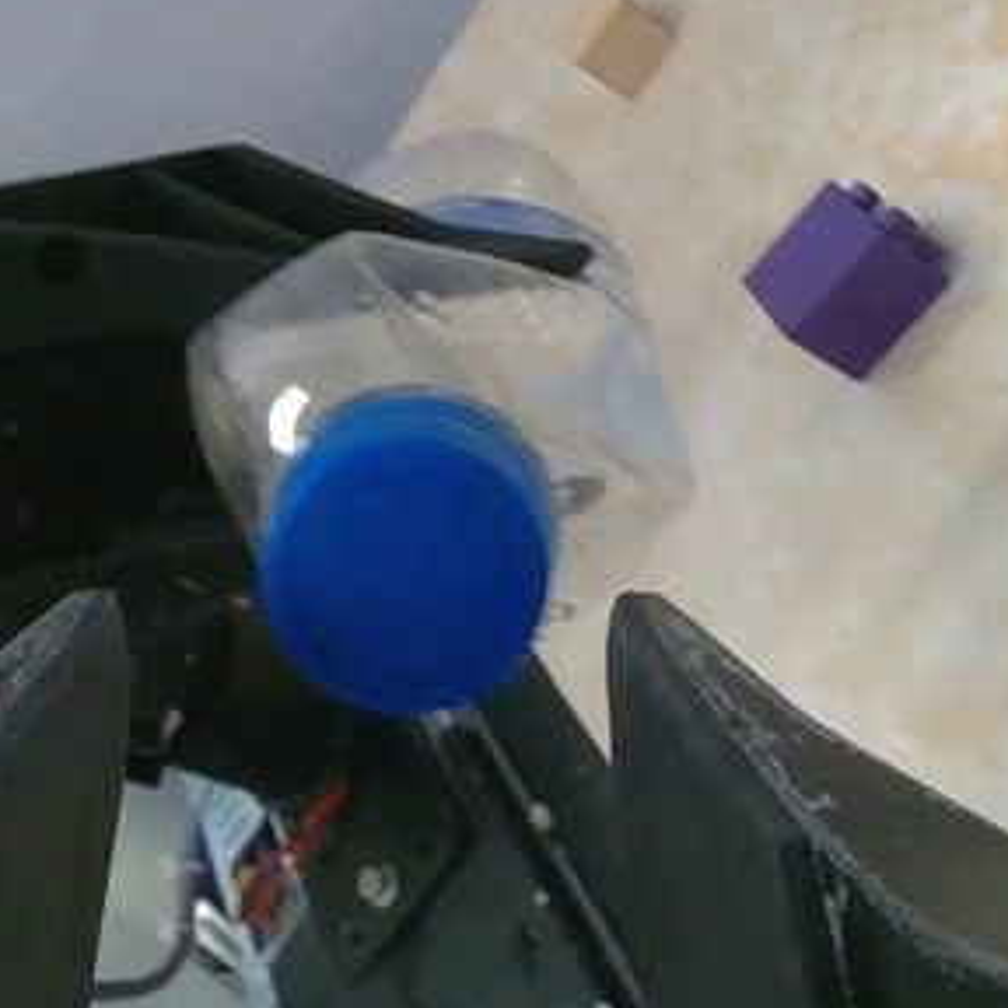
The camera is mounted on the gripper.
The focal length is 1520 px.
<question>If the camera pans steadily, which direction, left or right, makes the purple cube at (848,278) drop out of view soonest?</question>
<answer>left</answer>
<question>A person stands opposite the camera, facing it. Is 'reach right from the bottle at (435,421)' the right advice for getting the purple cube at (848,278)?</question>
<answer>no</answer>
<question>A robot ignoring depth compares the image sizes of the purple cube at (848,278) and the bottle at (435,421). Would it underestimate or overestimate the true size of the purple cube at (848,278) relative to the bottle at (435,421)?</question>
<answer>underestimate</answer>
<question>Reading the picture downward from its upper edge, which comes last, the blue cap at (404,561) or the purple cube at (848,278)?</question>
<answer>the blue cap</answer>
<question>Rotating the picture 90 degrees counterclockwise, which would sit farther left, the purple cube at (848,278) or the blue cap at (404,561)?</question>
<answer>the purple cube</answer>
